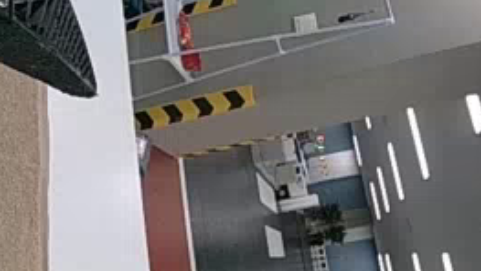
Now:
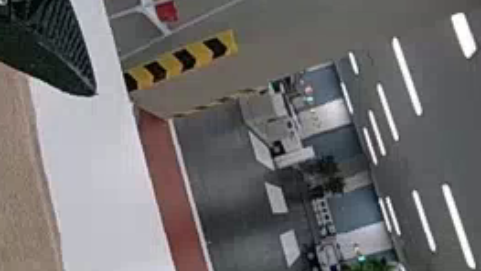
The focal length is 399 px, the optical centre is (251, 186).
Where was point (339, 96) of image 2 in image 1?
[350, 147]
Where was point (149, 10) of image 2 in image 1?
[175, 58]
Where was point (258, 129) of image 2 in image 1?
[266, 171]
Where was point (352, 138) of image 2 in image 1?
[358, 190]
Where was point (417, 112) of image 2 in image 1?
[424, 176]
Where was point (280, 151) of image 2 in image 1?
[285, 194]
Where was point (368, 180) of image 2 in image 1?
[369, 234]
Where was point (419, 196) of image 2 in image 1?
[418, 260]
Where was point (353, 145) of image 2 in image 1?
[359, 197]
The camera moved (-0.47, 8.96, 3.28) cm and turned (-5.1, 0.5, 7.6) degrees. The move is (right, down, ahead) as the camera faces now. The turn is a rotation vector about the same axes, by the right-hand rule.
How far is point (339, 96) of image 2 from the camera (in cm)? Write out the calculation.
Same point in image 1: (350, 147)
Lens distortion: small
Without the rotation = (350, 147) rotated by (5.1, -0.5, -7.6) degrees = (339, 98)
Disparity in y = 98 - 96 = 2 px, too small to triangulate
Estimated depth ~ 1153.7 cm
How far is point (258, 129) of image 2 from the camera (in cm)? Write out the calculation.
Same point in image 1: (266, 171)
Lens distortion: small
Without the rotation = (266, 171) rotated by (5.1, -0.5, -7.6) degrees = (258, 134)
Disparity in y = 134 - 129 = 5 px, too small to triangulate
Estimated depth ~ 784.8 cm
